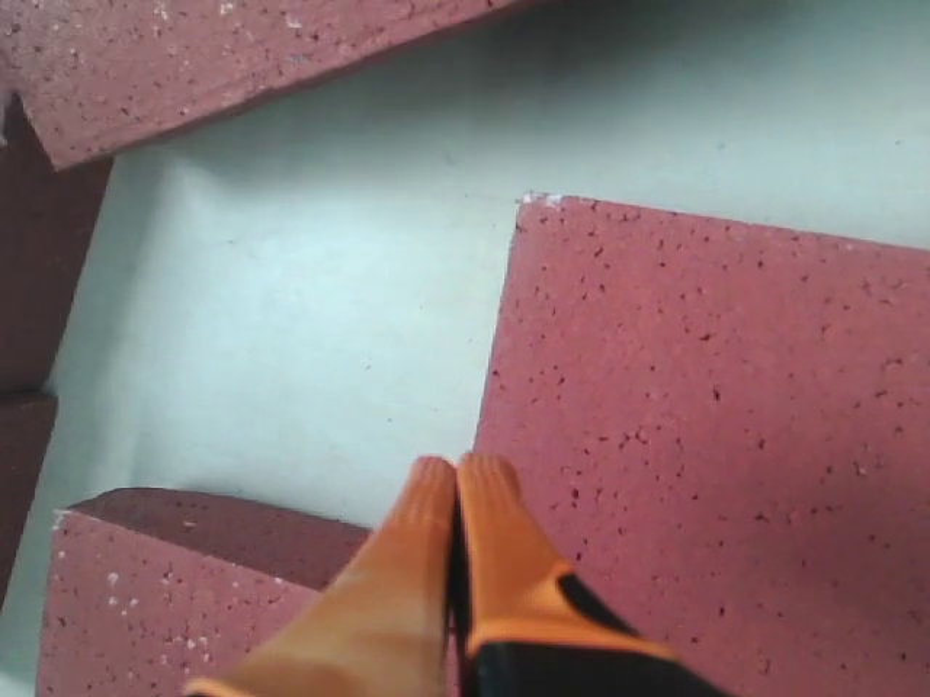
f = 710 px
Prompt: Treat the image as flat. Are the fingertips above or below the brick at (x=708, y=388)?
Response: below

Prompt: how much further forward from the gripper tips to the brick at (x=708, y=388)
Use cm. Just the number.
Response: 5.4

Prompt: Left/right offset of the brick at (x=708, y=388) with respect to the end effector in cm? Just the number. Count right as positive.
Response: +6.0

